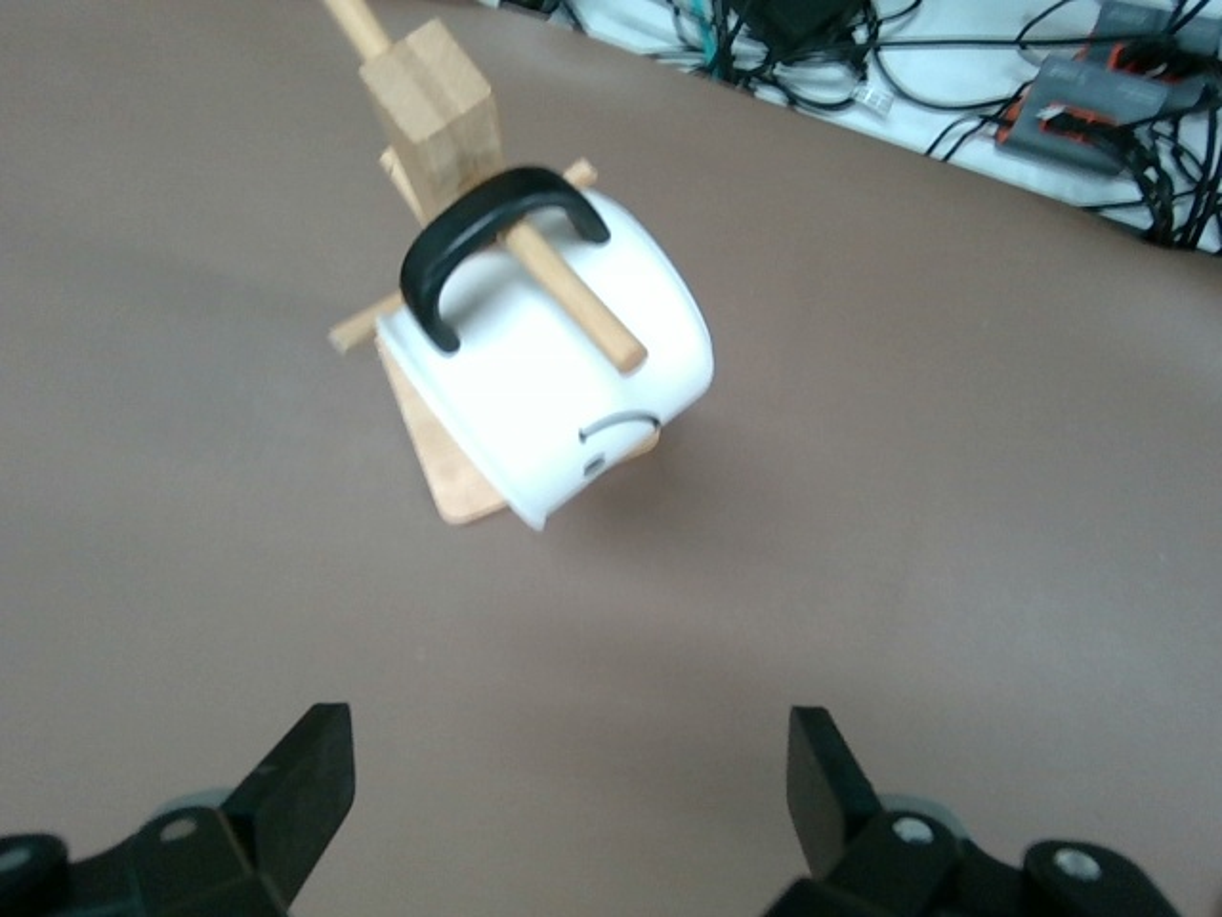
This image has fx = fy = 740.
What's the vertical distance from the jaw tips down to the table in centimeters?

The drop is 34.8 cm.

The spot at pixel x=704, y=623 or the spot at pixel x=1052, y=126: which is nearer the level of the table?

It's the spot at pixel x=704, y=623.

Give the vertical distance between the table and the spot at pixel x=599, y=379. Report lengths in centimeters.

It's 28.7 cm up.

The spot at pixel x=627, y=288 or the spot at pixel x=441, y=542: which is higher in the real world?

The spot at pixel x=627, y=288 is higher.

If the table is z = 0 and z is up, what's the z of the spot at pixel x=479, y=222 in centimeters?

Its height is 32.6 cm.

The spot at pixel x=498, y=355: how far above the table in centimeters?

It's 29.2 cm up.

